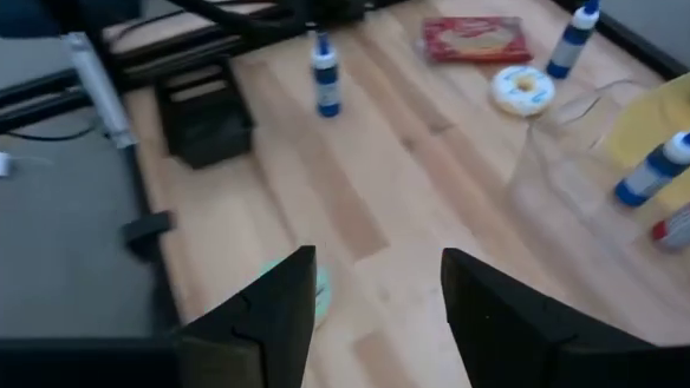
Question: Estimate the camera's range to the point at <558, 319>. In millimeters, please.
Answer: 65mm.

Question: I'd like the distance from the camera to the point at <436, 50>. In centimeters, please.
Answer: 59.8cm.

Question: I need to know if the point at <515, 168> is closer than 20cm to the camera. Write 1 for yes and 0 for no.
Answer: 0

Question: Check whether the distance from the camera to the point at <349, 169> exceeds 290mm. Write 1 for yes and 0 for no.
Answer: 1

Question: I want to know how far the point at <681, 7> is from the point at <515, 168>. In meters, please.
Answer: 0.515m.

